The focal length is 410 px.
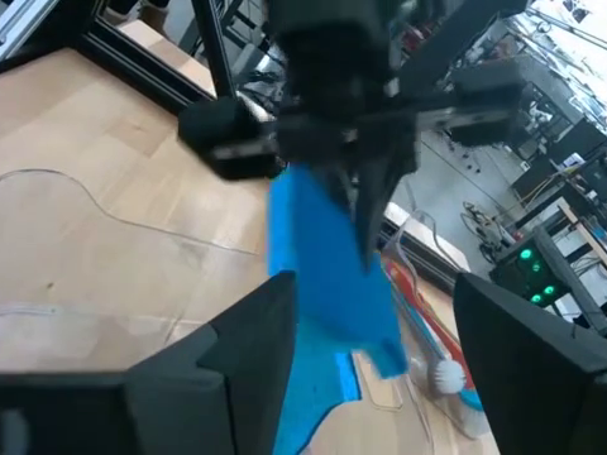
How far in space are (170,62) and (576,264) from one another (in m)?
3.532

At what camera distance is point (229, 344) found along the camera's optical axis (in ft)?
0.221

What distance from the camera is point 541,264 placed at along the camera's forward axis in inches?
119.73

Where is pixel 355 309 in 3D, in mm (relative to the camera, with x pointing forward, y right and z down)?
(171, 22, 34)

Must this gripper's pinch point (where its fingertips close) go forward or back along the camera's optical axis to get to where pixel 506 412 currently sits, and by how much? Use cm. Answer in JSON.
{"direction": "back", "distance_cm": 3.0}

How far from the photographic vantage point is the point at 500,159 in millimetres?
4177

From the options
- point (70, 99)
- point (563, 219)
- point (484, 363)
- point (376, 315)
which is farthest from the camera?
point (563, 219)

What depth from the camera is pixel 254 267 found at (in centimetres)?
43.2

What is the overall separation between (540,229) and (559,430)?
151.39 inches

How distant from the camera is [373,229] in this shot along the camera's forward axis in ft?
0.665

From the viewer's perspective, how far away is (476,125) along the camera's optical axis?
21.2cm

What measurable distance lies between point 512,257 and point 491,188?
103.0cm

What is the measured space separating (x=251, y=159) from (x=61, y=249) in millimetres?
169

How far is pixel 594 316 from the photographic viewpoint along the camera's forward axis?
260.3 centimetres

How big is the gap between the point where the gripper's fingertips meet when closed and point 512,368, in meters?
0.039

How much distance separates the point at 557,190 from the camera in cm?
346.5

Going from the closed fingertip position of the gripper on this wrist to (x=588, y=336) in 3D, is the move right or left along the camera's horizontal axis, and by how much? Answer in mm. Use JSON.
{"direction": "right", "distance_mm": 29}

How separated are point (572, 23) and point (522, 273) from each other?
2669 mm

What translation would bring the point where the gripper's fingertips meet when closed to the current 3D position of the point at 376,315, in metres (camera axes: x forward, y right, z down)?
(0.078, 0.013, 0.022)

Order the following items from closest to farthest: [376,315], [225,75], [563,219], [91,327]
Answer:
[376,315] → [91,327] → [225,75] → [563,219]

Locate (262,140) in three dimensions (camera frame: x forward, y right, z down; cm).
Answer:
(24.3, -2.3, -5.1)

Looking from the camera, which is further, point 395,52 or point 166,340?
point 166,340

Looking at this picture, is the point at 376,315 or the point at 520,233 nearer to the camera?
the point at 376,315

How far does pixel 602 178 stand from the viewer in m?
3.287

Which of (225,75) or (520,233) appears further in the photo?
(520,233)

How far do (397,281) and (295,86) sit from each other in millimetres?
394

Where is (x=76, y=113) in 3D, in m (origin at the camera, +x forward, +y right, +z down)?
(0.424, -0.223, -0.113)
